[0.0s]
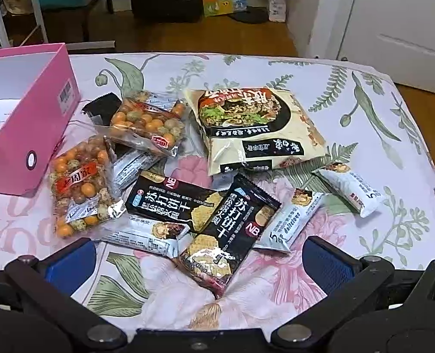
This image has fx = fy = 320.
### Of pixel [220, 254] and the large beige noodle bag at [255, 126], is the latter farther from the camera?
yes

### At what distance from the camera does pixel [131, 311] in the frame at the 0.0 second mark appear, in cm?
30.3 centimeters

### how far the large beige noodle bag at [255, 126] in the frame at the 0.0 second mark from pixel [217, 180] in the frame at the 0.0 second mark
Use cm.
7.9 centimeters

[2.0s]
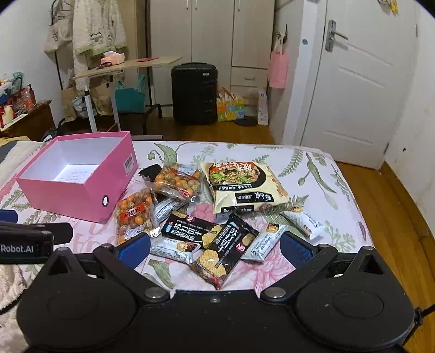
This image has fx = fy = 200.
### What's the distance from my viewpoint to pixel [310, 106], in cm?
116.7 centimeters

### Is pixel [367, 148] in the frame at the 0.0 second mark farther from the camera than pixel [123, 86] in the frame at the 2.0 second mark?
no

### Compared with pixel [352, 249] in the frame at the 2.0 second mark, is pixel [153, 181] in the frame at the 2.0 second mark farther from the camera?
yes

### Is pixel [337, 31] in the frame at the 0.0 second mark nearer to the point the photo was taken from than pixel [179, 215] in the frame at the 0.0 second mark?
no

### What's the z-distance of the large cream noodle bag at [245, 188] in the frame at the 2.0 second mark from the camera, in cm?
38.8 centimeters

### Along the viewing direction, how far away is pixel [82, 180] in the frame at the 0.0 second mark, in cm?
35.4 centimeters

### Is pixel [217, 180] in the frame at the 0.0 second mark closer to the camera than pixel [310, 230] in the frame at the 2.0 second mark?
no

